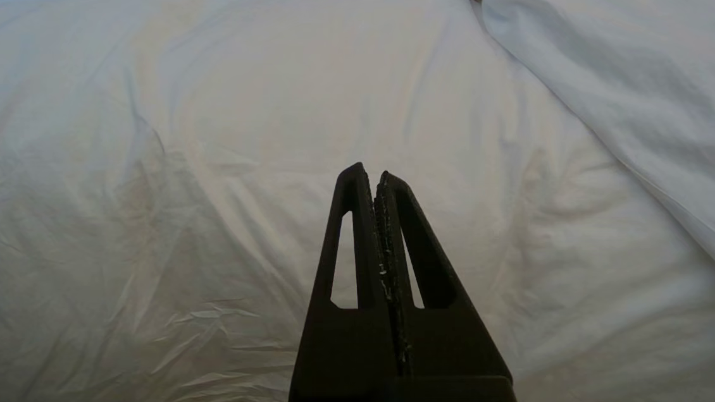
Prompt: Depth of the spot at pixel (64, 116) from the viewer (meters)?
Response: 0.345 m

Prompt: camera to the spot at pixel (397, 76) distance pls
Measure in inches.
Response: 14.2 in

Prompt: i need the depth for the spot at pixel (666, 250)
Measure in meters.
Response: 0.295 m

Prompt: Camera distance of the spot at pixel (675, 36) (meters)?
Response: 0.306 m

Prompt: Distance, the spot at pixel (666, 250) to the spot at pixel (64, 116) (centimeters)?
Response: 49.4 cm

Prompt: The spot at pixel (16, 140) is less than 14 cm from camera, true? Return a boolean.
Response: False

